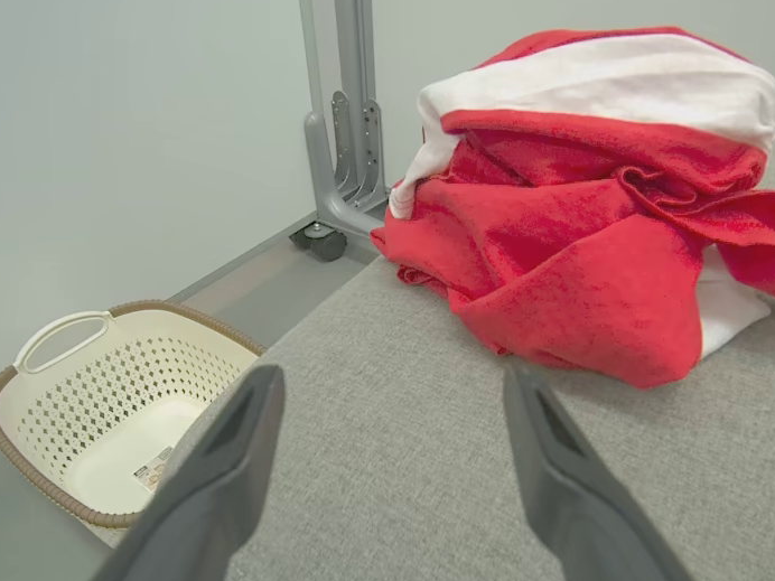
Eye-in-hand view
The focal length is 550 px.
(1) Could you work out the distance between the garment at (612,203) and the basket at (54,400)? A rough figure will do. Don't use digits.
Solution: twenty-five inches
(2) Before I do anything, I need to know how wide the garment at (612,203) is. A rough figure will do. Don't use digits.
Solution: seven inches
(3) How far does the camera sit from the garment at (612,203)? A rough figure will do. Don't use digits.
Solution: eight inches
